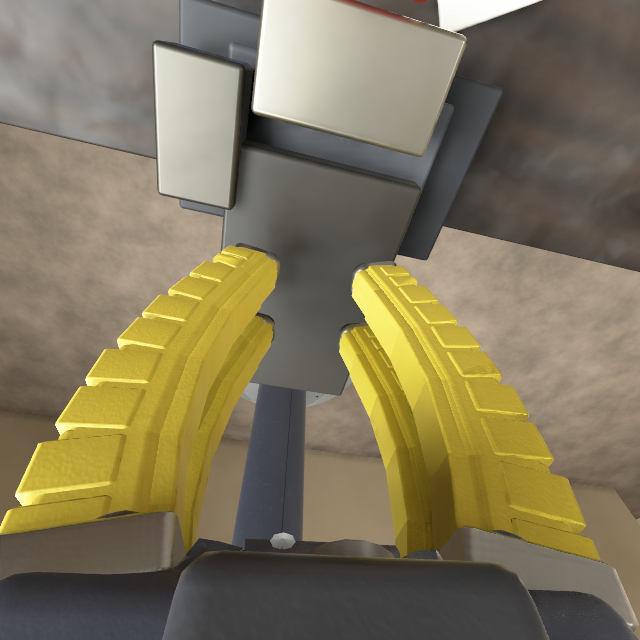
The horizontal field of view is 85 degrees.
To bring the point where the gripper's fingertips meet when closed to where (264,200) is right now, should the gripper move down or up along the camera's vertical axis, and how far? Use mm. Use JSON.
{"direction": "up", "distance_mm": 44}

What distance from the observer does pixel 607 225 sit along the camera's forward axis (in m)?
0.213

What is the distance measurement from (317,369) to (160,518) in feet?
0.504

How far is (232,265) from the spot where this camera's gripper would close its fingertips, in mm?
40

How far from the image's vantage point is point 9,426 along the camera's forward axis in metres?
1.386

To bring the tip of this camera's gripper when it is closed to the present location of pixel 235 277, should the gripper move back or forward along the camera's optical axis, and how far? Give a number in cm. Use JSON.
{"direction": "back", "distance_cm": 3.2}

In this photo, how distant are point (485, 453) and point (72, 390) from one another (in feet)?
5.436

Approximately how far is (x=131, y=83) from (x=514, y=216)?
0.711 ft

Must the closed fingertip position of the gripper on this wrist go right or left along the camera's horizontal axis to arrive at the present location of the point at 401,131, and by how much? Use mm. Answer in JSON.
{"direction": "right", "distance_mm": 32}

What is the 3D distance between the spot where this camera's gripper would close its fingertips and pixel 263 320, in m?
0.021

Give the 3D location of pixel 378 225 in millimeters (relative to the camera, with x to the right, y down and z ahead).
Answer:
(26, -41, 153)

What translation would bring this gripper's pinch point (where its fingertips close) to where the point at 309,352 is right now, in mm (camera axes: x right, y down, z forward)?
(-2, 24, 50)

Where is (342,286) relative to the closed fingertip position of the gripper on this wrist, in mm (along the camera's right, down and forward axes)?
(15, -11, 25)

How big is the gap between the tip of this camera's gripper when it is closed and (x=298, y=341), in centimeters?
4.9

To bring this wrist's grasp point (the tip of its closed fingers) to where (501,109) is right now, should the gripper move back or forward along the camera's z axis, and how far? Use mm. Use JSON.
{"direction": "forward", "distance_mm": 30}

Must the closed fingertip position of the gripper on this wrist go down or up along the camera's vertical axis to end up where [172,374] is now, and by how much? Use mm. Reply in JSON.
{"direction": "down", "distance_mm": 18}

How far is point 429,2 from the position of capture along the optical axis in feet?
0.500

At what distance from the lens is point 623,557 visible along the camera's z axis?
154.6 cm

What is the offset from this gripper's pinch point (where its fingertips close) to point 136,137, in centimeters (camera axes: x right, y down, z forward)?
(-9.1, -8.9, 3.5)

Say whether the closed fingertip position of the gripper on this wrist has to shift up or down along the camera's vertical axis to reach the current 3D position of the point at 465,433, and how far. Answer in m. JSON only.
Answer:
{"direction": "down", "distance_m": 0.030}
